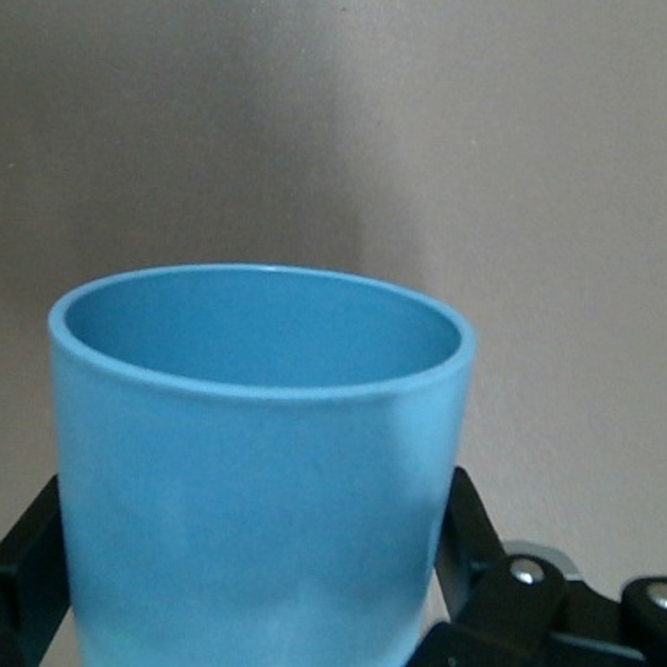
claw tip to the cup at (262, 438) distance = 6.8 cm.
